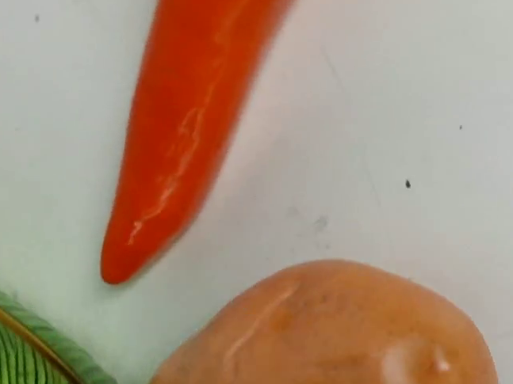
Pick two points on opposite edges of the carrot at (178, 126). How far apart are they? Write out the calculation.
Real size ~ 2.6 cm
Endpoints: (132, 106), (227, 148)
Apparent size = sqrt((227 - 132)**2 + (148 - 106)**2) = 104 px
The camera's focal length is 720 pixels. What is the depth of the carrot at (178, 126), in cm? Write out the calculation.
Distance = focal length * real size / apparent size = 720 * 2.6 / 104 = 18.0 cm
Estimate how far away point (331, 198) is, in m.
0.193
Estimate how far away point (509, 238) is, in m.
0.184
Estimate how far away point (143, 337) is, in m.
0.221
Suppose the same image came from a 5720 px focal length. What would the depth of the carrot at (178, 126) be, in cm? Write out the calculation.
Distance = focal length * real size / apparent size = 5720 * 2.6 / 104 = 143.0 cm
